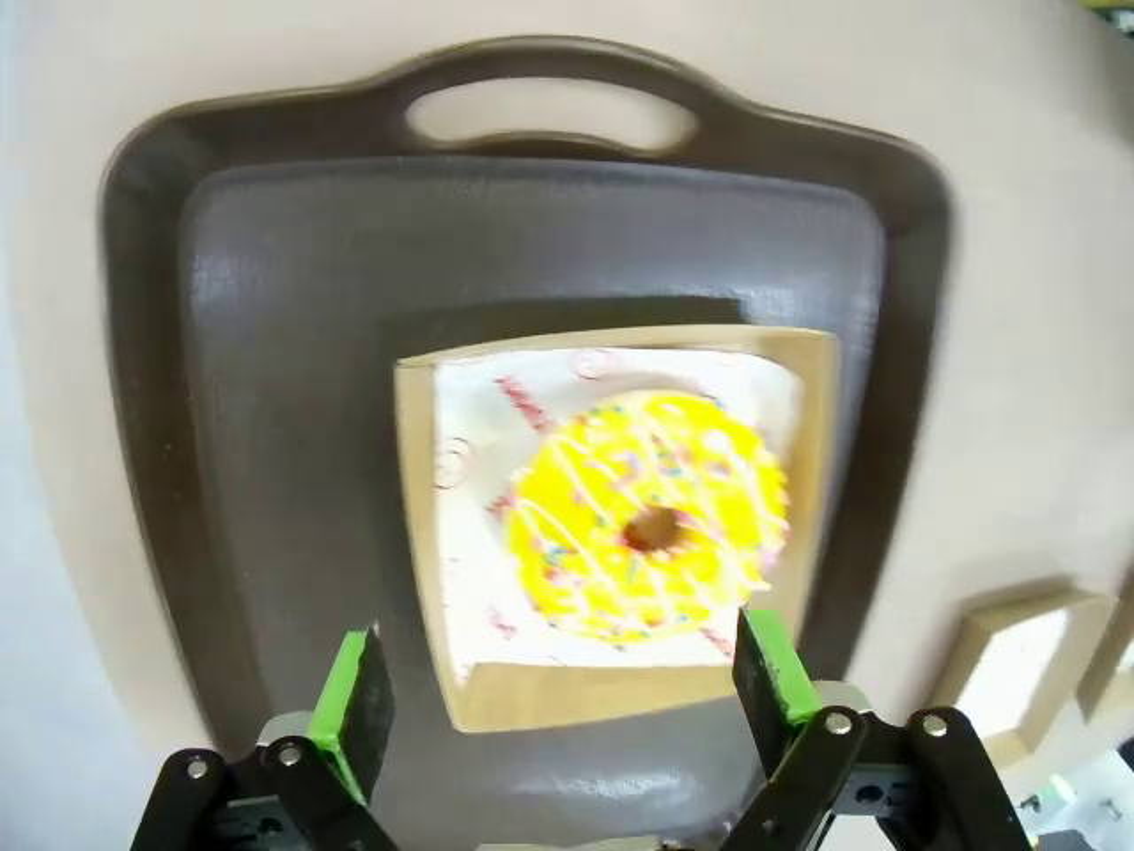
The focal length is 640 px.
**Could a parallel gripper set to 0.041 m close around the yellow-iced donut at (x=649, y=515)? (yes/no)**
no

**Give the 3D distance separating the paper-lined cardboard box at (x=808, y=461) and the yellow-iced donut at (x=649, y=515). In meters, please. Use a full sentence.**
The direct distance between the paper-lined cardboard box at (x=808, y=461) and the yellow-iced donut at (x=649, y=515) works out to 0.060 m.

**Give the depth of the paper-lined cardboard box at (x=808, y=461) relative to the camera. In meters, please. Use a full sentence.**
The camera is separated from the paper-lined cardboard box at (x=808, y=461) by 0.208 m.

